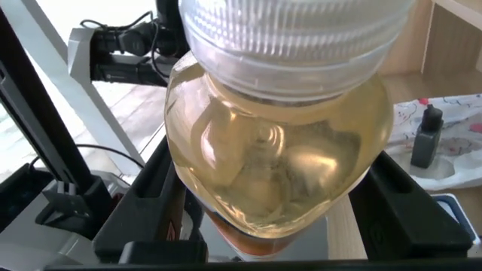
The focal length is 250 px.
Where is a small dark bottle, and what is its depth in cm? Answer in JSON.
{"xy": [427, 138], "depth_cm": 48.8}
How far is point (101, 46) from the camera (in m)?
0.57
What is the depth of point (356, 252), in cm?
45.0
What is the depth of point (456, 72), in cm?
78.0
